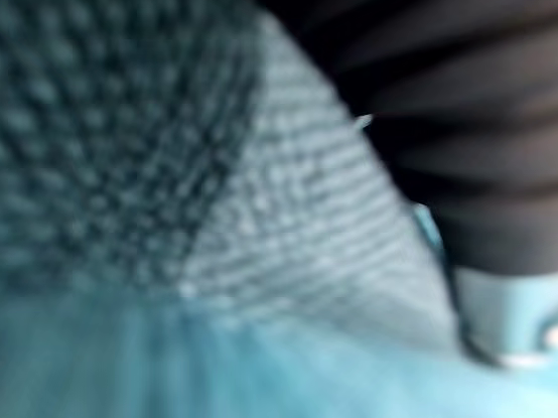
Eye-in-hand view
* **measured depth of pixel (336, 143):** 9 cm
* **pixel (355, 392) to pixel (476, 63) dist:** 10 cm
* **camera range to pixel (215, 177):** 9 cm
* **distance from camera to pixel (102, 339):** 6 cm
* **pixel (355, 392) distance from lens:** 10 cm
* **pixel (187, 321) camera depth:** 7 cm
* **real distance pixel (336, 143) to pixel (187, 321):** 6 cm
* **viewer distance to pixel (476, 63):** 8 cm
